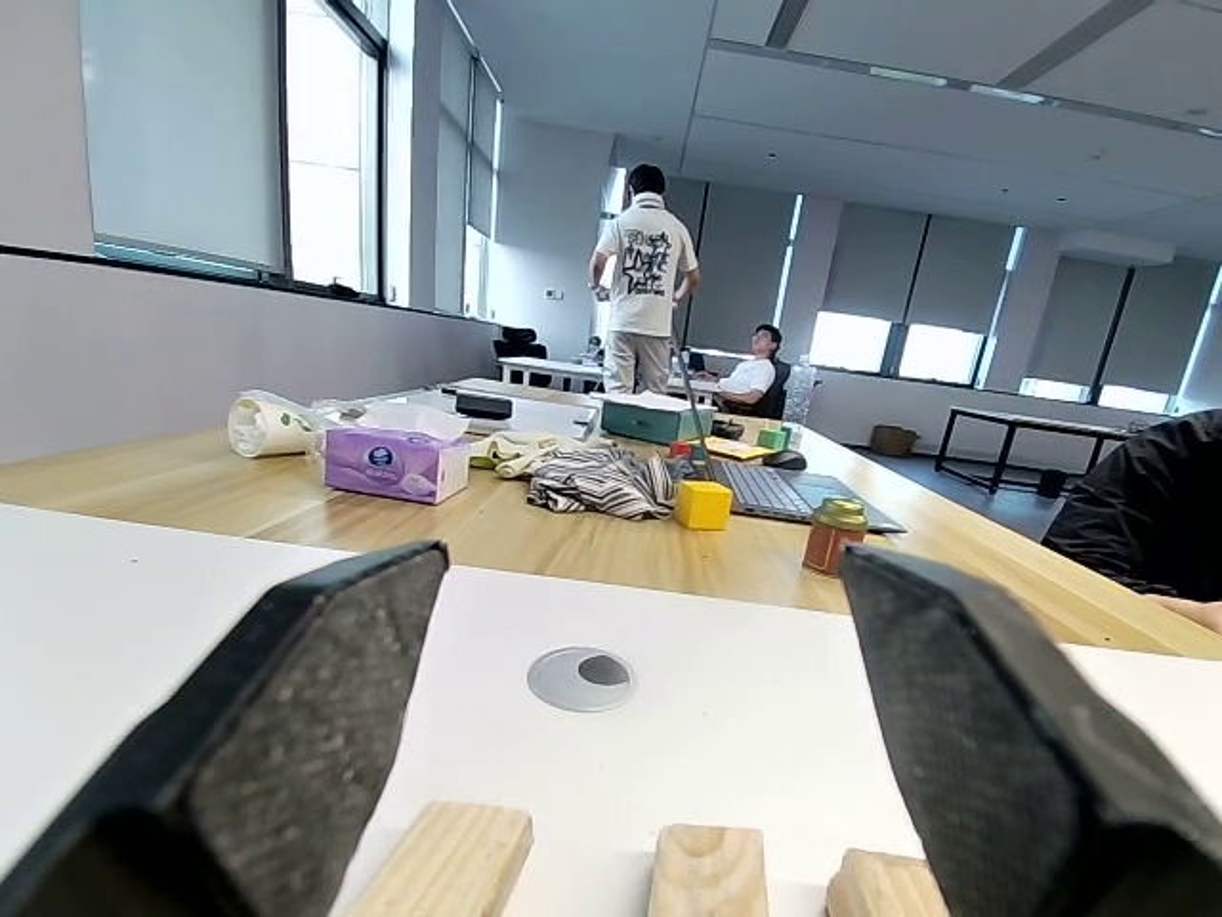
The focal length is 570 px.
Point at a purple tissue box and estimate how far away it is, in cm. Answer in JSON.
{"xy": [384, 463], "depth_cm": 55.8}
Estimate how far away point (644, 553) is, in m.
0.51
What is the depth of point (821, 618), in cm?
39.0
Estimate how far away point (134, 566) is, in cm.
33.4
